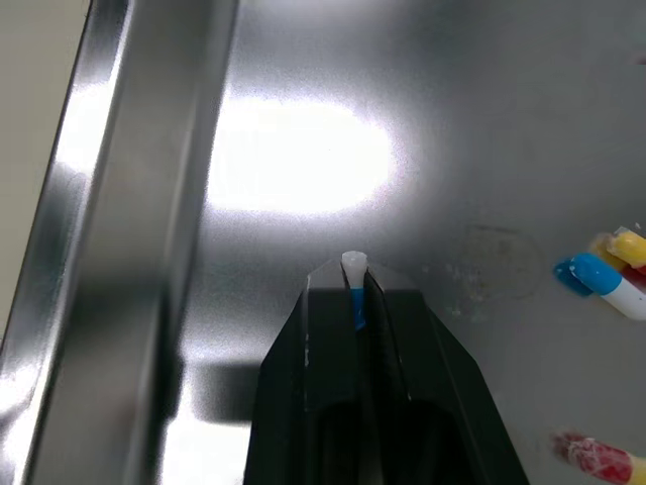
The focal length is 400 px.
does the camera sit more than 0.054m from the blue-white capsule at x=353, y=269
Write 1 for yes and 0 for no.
1
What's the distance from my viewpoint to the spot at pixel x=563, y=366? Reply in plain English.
In camera coordinates, the spot at pixel x=563, y=366 has a depth of 0.104m.
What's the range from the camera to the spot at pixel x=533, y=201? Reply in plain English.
The range from the camera to the spot at pixel x=533, y=201 is 0.113m.
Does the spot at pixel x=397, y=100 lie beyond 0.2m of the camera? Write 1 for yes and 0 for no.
0
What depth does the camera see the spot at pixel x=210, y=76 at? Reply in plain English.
The camera is separated from the spot at pixel x=210, y=76 by 0.117m.
